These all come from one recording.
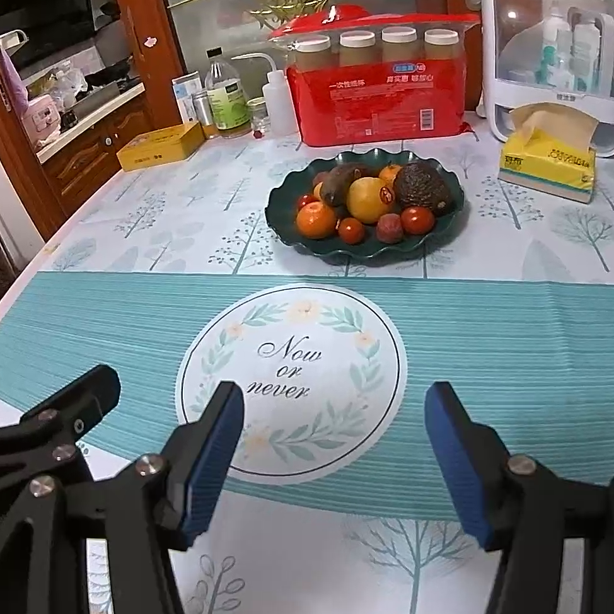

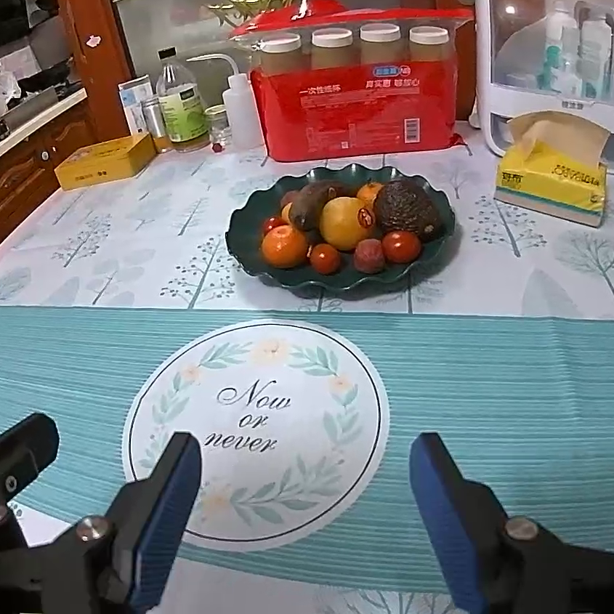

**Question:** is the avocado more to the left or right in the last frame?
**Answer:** Right

